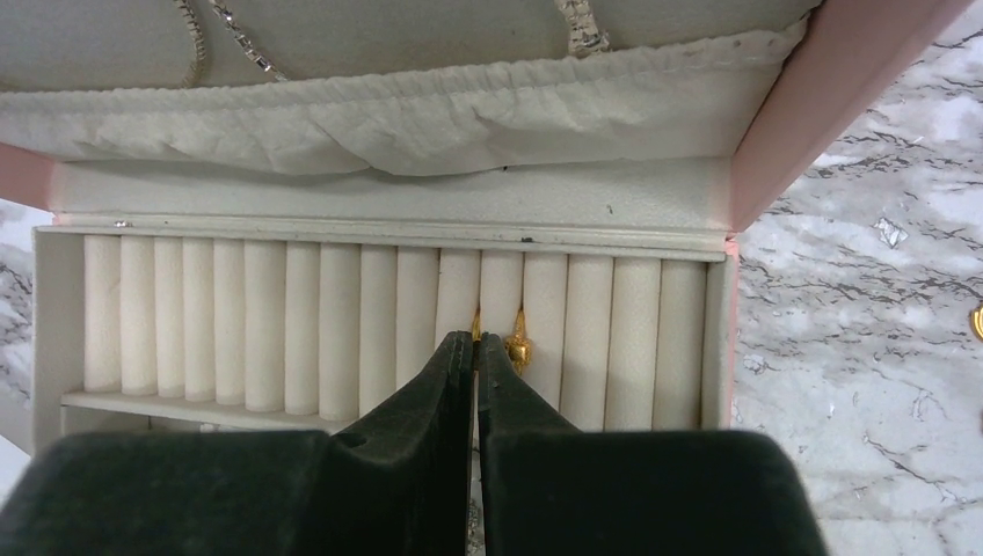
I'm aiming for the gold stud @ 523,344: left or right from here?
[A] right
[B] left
A
